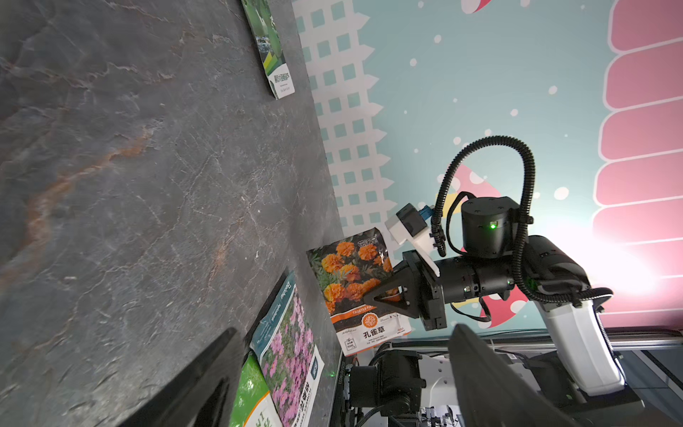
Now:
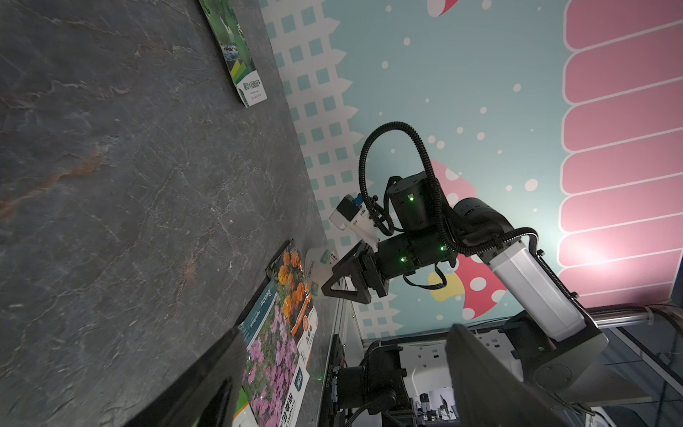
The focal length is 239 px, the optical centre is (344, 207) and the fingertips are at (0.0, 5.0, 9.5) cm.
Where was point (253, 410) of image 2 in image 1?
[273, 401]
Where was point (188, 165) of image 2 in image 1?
[223, 153]
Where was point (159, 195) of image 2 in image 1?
[196, 180]
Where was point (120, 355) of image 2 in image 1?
[157, 334]
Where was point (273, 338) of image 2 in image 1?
[292, 330]
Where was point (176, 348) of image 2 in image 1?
[206, 332]
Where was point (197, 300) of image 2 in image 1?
[226, 286]
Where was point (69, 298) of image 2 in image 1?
[116, 275]
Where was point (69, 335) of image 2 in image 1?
[115, 310]
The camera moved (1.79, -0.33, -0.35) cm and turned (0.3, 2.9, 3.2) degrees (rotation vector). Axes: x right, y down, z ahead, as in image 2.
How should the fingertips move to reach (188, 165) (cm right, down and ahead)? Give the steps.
In image 1: (223, 153)
Lens distortion: small
With the camera's turn undone = (223, 153) rotated by (-0.3, -2.9, -3.2) degrees = (205, 160)
Shift in x = 205 - 188 = 17 px
Pixels from centre = 205 - 344 = -139 px
Depth = (focal length × move right - pixels from centre × move ahead) / shift = (239 × 1.79 - (-139) × (-0.35)) / 17 = (427.81 - 48.65) / 17 = 379.16 / 17 = 22.3 cm
Right of the camera ≈ -14.6 cm
Down from the camera ≈ -3.6 cm
From the fingertips = (right, down, depth) - fingertips = (-14.6, -3.6, 22.3) - (0.0, 5.0, 9.5) = (-14.6, -8.6, 12.8) cm
Between the fingers? no
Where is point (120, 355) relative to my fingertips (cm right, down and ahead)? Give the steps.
In image 1: (157, 334)
Lens distortion: small
With the camera's turn undone = (157, 334) rotated by (-0.3, -2.9, -3.2) degrees = (144, 352)
Shift in x = 144 - 120 = 24 px
Pixels from centre = 144 - 344 = -200 px
Depth = (focal length × move right - pixels from centre × move ahead) / shift = (239 × 1.79 - (-200) × (-0.35)) / 24 = (427.81 - 70) / 24 = 357.81 / 24 = 14.9 cm
Right of the camera ≈ -14.1 cm
Down from the camera ≈ 8.7 cm
From the fingertips = (right, down, depth) - fingertips = (-14.1, 8.7, 14.9) - (0.0, 5.0, 9.5) = (-14.1, 3.7, 5.4) cm
Between the fingers? no
